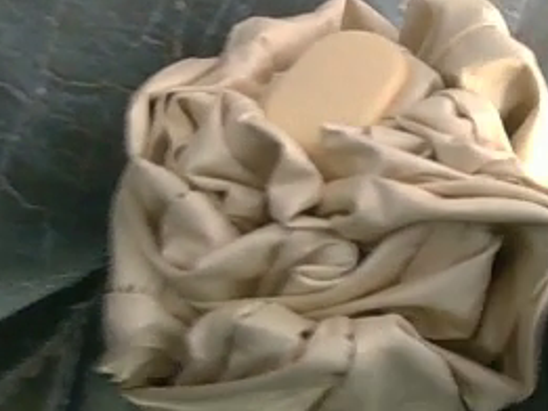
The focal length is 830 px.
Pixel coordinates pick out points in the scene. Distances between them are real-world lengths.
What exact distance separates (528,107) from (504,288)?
0.081 feet

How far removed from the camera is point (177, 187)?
0.101 meters

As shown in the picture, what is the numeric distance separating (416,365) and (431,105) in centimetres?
3.2

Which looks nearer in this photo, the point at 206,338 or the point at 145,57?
the point at 206,338

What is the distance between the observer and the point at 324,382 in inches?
3.78

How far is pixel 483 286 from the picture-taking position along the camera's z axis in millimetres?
100

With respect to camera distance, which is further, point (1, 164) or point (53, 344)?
point (1, 164)

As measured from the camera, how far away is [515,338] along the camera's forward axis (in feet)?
0.327

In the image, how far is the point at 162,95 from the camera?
10.7 centimetres

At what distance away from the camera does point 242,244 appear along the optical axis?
98 millimetres

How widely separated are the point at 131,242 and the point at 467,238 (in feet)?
0.135

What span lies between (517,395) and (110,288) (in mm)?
51

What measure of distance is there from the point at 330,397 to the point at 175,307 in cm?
2.1

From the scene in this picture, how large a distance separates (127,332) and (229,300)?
1.3 cm

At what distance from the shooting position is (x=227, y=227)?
0.101 meters

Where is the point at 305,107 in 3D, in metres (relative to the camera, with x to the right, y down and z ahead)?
(0.004, -0.012, 0.103)

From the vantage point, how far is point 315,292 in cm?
9.7

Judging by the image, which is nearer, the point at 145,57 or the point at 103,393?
the point at 103,393

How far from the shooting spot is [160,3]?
0.121 metres

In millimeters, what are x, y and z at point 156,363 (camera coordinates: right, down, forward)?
(-14, 19, 102)

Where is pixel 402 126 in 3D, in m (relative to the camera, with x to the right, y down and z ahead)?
(0.016, -0.010, 0.101)
